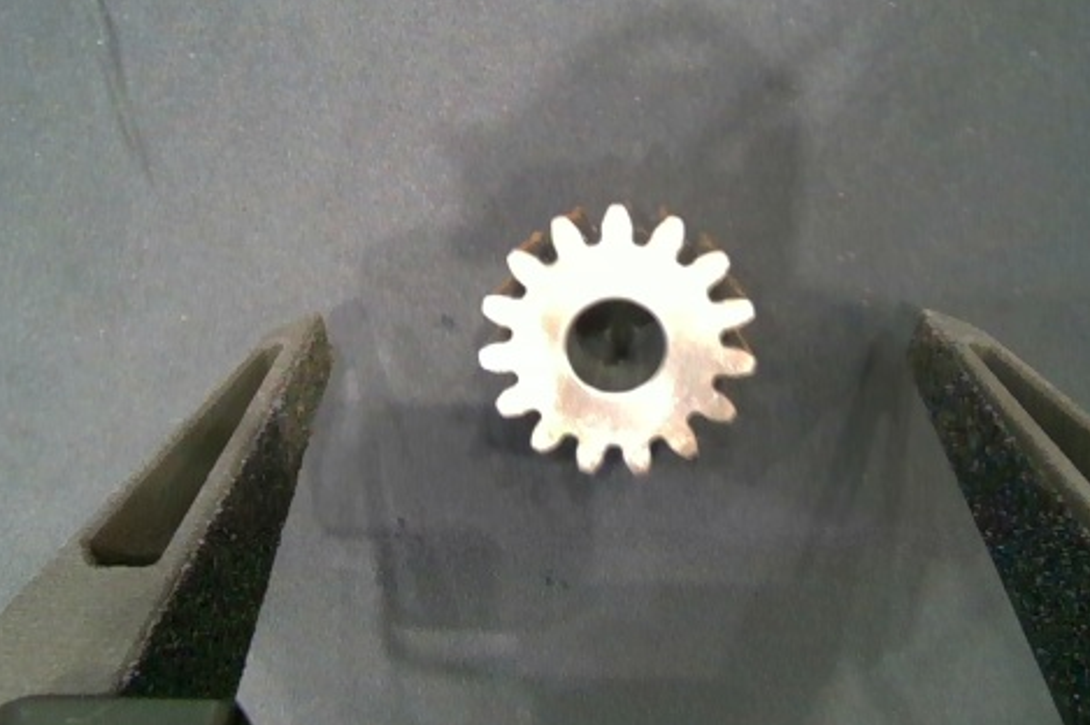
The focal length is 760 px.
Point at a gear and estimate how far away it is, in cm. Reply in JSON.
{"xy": [614, 277], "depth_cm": 11.0}
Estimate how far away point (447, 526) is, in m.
0.154
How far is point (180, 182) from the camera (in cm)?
13.9
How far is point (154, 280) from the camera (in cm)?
14.5
